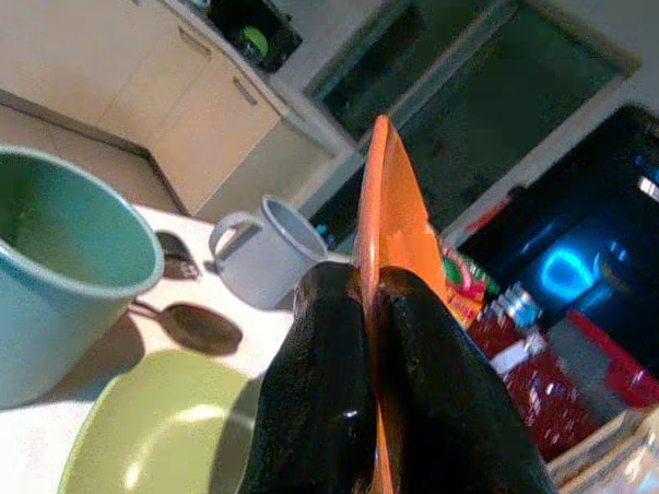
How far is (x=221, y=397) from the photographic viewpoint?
0.897 ft

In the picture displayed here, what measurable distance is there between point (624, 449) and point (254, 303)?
0.32 metres

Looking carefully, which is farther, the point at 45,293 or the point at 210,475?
the point at 210,475

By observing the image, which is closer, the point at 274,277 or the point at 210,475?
the point at 210,475

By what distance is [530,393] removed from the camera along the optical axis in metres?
0.42

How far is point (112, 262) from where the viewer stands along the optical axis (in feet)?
0.71

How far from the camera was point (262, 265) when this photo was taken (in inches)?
15.58

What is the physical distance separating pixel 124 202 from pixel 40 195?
3.6cm

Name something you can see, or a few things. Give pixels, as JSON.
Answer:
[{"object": "orange plate", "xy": [392, 224]}]

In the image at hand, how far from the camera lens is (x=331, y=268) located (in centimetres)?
8.9

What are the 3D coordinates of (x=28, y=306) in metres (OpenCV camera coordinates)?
(-0.110, 0.022, 0.159)

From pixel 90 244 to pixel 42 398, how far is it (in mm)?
74

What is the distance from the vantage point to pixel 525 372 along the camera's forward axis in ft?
1.40

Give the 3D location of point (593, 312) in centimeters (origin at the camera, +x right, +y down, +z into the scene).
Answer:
(31.9, 7.8, 53.1)

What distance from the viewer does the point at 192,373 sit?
264 millimetres

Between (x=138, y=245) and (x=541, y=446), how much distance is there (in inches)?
14.97

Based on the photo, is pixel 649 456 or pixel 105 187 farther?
pixel 649 456

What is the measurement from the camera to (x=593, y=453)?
0.35 meters
